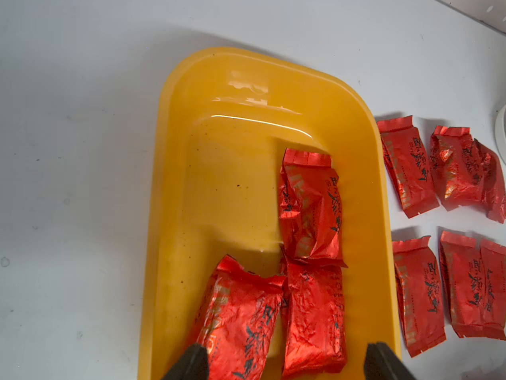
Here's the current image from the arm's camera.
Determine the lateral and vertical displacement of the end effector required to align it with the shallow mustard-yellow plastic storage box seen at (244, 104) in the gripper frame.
3.8 cm to the left / 5.4 cm up
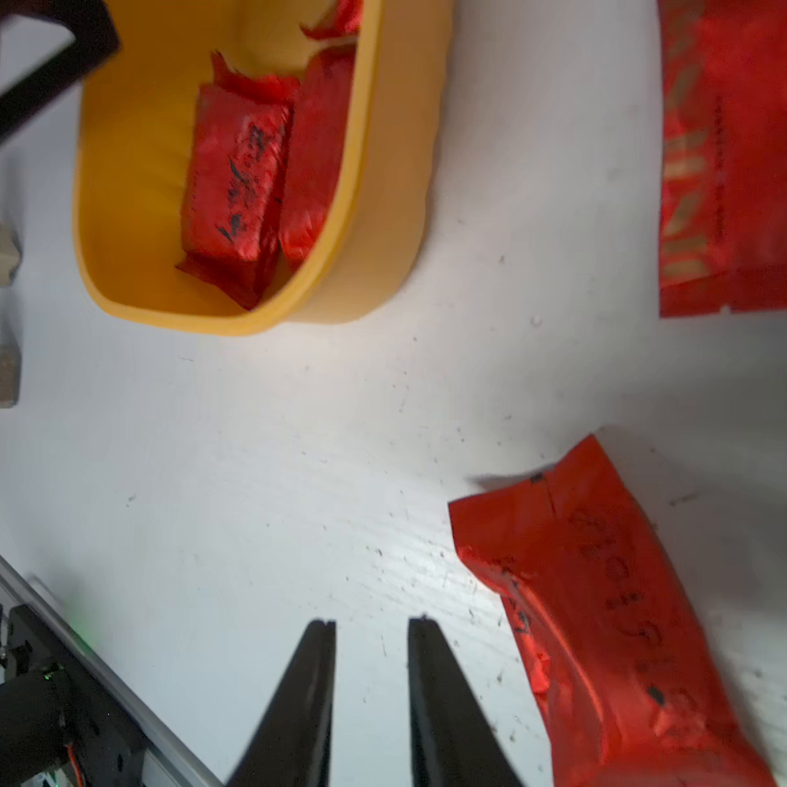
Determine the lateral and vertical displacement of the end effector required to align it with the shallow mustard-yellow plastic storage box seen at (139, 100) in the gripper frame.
10.8 cm to the left / 10.9 cm up
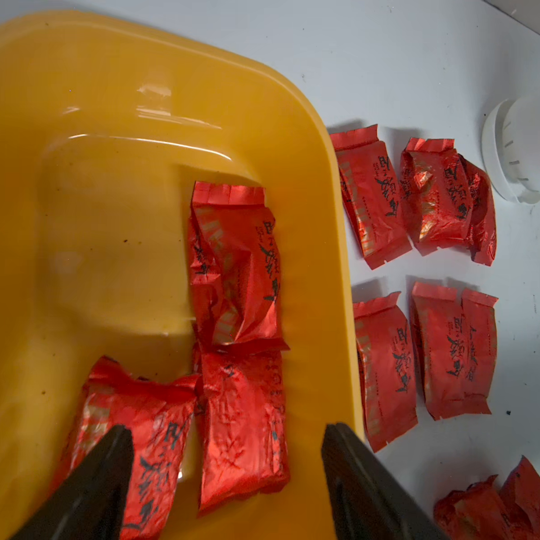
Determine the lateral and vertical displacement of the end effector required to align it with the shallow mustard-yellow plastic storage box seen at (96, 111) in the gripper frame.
7.0 cm to the left / 8.3 cm up
